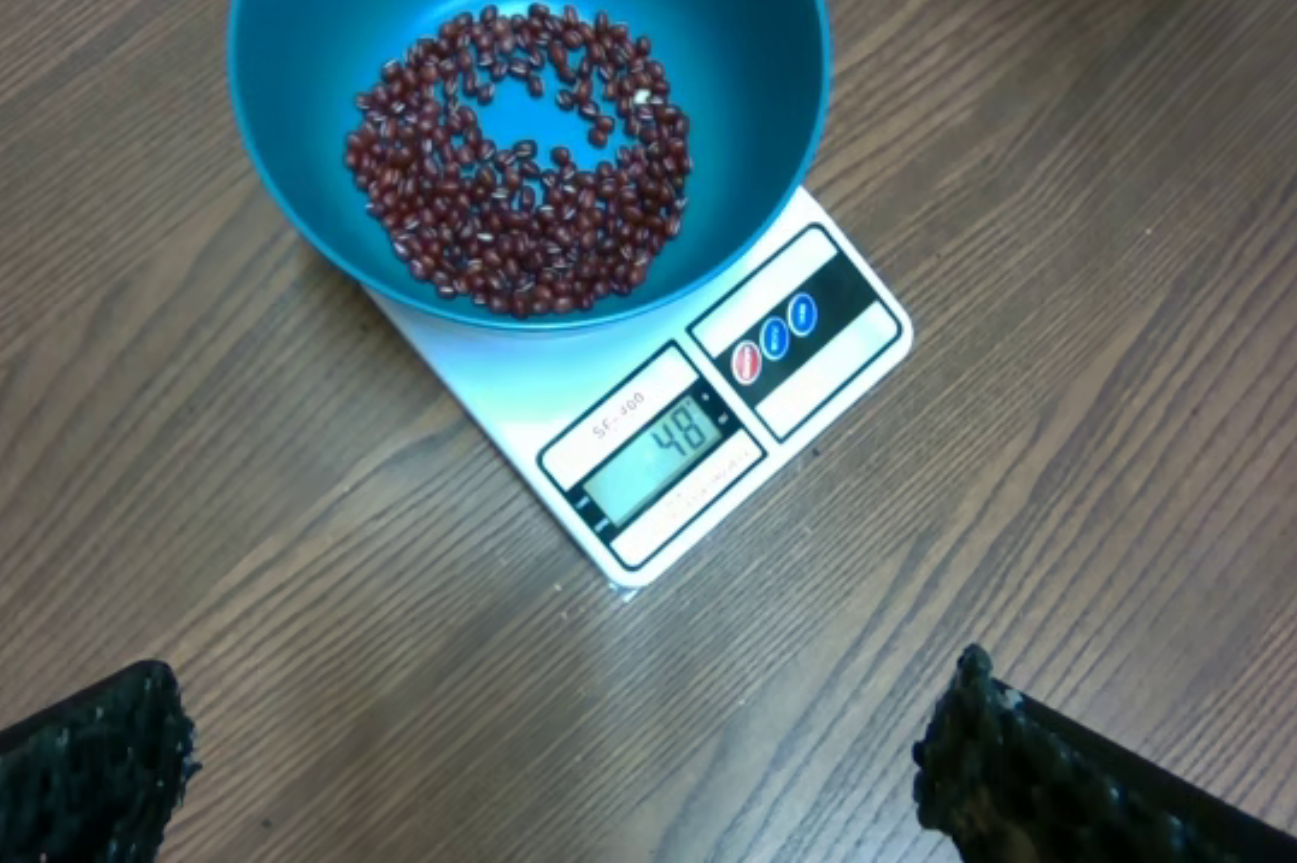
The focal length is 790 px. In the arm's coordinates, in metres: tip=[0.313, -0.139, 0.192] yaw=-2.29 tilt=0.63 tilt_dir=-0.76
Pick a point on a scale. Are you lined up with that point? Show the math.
Scale: pixel (726, 415)
Going straight down, the gripper lands at: (551, 616)
Offset right in the picture ≈ 0.063 m
Offset up in the picture ≈ 0.074 m
Picture right, in the arm's axes = (cos(yaw), sin(yaw)) = (cos(-2.29), sin(-2.29)) = (-0.659, -0.752)
Picture up, in the arm's axes = (-sin(yaw), cos(yaw)) = (0.752, -0.659)
Move = offset right · picture right + offset up · picture up = 0.063 · (-0.659, -0.752) + 0.074 · (0.752, -0.659) = (0.014, -0.096) m
Goal = tip + move = (0.313, -0.139) + (0.014, -0.096) = (0.327, -0.235) m
Distance to move = √(0.014² + (-0.096)²) = 0.097 m
Lined up (within 0.02 m)? 0.097 ≥ 0.02, so no
